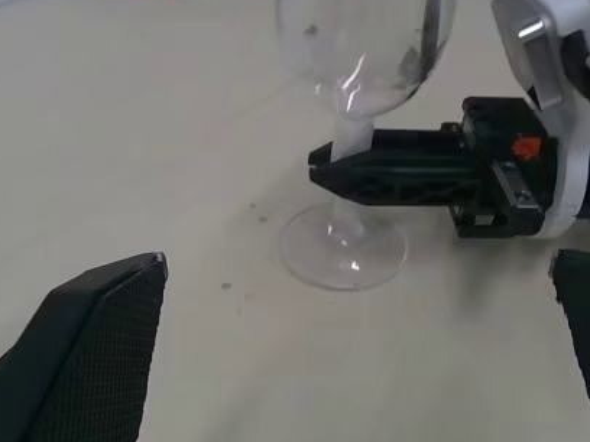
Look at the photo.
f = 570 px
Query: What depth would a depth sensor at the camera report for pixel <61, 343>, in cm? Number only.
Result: 6.8
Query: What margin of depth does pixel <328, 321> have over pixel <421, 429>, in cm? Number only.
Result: 4.5
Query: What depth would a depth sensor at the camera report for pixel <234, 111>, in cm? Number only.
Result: 42.8
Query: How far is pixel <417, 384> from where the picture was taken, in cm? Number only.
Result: 24.6
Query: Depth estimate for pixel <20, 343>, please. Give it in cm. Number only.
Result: 6.9
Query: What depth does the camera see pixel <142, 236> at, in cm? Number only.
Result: 31.7
